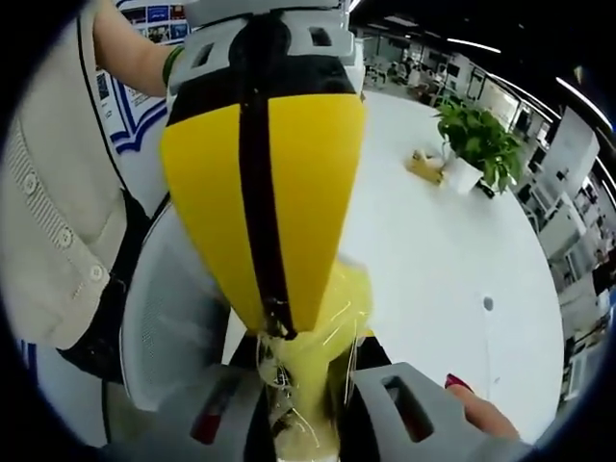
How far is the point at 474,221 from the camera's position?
0.506 m

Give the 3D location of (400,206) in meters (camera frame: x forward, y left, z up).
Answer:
(0.523, -0.253, 0.059)

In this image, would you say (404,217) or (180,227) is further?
(404,217)

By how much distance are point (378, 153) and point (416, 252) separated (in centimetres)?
42.6

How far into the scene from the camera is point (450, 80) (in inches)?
131.45

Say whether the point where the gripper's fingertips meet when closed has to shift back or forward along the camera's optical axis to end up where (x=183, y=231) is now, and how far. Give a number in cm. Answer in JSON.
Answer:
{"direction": "forward", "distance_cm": 18.5}

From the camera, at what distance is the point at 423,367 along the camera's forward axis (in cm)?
27.1

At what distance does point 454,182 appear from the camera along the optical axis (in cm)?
56.9

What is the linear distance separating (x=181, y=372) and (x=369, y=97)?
1707 millimetres

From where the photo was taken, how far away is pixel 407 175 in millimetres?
618

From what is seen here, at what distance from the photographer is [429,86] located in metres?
3.826

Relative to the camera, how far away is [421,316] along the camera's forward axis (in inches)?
13.27

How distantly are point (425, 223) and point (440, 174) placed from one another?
22.1 cm

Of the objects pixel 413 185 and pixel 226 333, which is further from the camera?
pixel 413 185

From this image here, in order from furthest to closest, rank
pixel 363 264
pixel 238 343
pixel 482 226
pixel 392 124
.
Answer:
pixel 392 124 > pixel 482 226 > pixel 363 264 > pixel 238 343

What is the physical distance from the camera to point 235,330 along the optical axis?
0.316m

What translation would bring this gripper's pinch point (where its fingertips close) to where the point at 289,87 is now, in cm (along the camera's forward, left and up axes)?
(-7.9, 1.7, 9.7)

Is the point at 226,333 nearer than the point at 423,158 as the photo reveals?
Yes

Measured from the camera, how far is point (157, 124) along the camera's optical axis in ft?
3.836

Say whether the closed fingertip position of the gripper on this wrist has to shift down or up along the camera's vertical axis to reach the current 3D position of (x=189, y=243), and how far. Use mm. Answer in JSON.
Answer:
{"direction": "up", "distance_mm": 26}

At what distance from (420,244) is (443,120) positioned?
46.5 centimetres

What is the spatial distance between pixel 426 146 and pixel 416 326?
810 mm

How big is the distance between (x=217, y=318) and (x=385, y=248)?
38.3 cm

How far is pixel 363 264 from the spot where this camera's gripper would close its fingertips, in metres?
0.302

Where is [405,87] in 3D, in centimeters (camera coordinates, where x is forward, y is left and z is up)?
(422.8, -270.4, 396.2)

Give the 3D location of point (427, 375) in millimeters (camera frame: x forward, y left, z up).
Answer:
(258, -224, -280)

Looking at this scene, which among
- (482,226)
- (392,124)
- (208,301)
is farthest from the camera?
(392,124)
